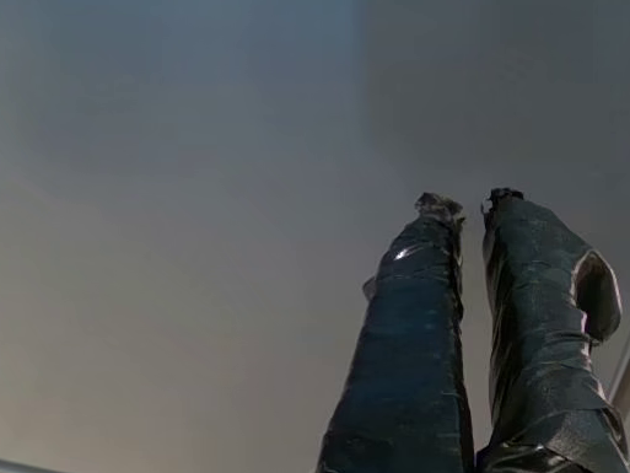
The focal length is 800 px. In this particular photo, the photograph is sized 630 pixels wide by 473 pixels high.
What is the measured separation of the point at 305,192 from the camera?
210mm

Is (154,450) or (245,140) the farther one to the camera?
(154,450)

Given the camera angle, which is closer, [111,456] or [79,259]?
[79,259]

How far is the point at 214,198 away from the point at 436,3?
8.3cm

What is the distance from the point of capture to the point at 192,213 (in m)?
0.227

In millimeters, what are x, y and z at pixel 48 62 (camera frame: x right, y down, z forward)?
(-62, -40, 197)

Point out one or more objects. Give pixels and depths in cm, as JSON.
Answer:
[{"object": "grey cabinet panel", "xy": [79, 155], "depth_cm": 21.9}]

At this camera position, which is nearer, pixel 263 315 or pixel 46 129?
pixel 46 129

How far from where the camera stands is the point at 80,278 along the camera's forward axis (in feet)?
0.857

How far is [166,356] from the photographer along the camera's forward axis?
11.24 inches

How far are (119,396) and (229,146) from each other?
0.492ft

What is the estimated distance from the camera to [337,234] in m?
0.219

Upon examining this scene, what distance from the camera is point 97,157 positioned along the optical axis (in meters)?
0.218

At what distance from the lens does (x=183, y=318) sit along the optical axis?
26.6 cm

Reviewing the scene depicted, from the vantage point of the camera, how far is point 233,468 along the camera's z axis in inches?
13.46

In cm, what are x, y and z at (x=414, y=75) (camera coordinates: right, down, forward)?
(2.2, -3.5, 17.8)

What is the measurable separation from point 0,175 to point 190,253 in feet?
0.184

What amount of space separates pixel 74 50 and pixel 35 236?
78mm
